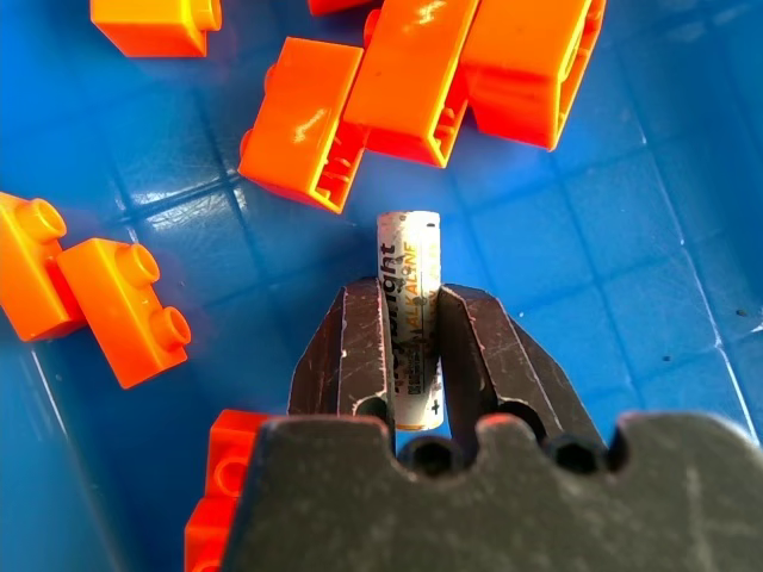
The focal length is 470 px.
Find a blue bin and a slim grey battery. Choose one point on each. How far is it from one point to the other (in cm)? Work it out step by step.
Blue bin: at (618, 241), depth ≈ 11.4 cm
Slim grey battery: at (407, 235), depth ≈ 9.8 cm
Difference in the image plane ≈ 5.2 cm
Depth difference = 11.4 - 9.8 = 1.6 cm
Distance = sqrt(difference in the image plane^2 + depth difference^2) = sqrt(5.2^2 + 1.6^2) = 5.4 cm
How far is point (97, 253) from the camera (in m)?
0.092
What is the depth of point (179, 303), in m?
0.108
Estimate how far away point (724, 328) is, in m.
0.115
